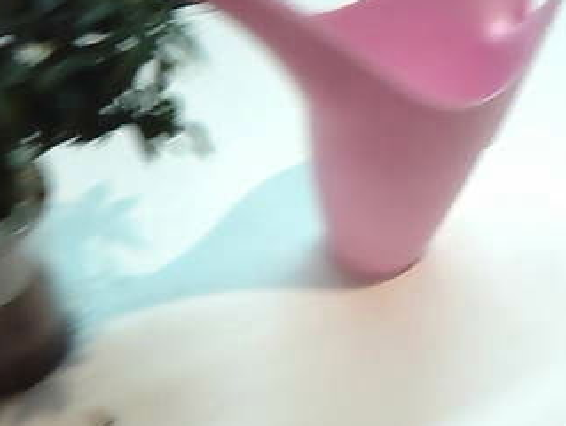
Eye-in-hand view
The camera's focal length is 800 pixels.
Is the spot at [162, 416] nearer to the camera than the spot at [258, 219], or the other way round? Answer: Looks like the spot at [162, 416].
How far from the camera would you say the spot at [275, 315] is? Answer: I'd estimate 585 mm.
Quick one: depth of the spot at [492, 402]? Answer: Approximately 543 mm.
